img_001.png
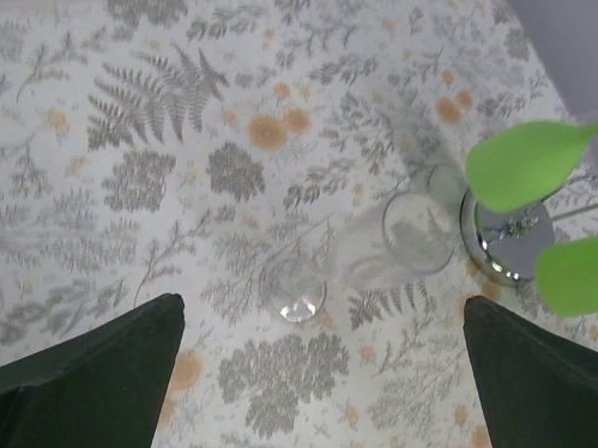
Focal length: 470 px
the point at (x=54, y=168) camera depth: 0.41 m
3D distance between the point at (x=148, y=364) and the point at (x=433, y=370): 0.43 m
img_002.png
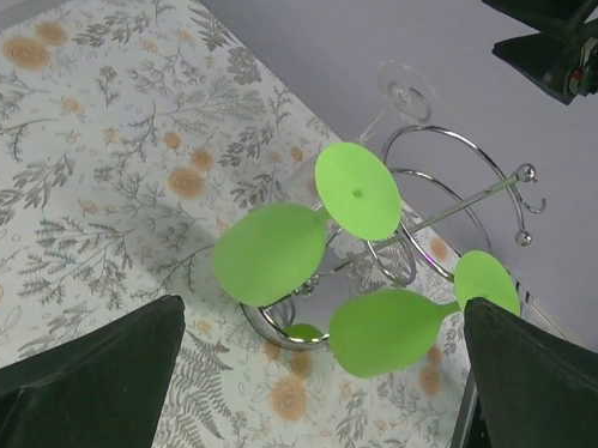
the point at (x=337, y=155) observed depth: 0.33 m
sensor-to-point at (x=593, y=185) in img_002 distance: 0.64 m
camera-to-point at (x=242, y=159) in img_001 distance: 0.48 m
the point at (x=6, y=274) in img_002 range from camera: 0.41 m
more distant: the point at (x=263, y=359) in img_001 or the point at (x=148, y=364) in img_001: the point at (x=263, y=359) in img_001
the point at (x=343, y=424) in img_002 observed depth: 0.52 m
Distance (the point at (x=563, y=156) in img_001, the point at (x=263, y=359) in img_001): 0.34 m
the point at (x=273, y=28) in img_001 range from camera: 0.54 m
